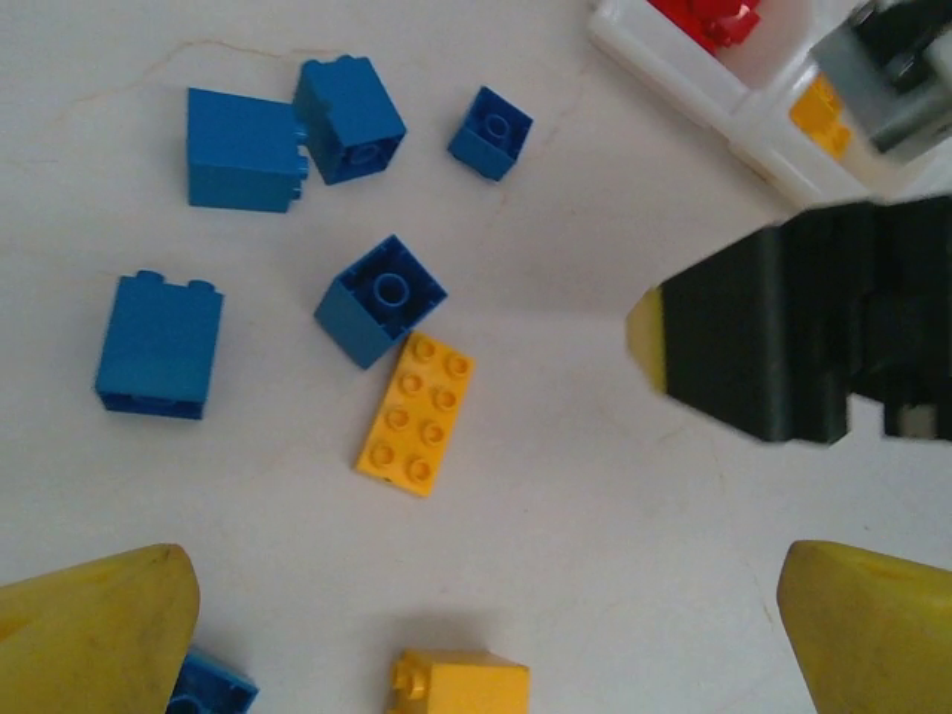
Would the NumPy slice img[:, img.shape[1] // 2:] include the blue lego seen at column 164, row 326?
No.
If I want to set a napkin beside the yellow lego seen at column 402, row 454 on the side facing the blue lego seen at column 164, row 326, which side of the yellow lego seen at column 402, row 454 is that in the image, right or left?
Left.
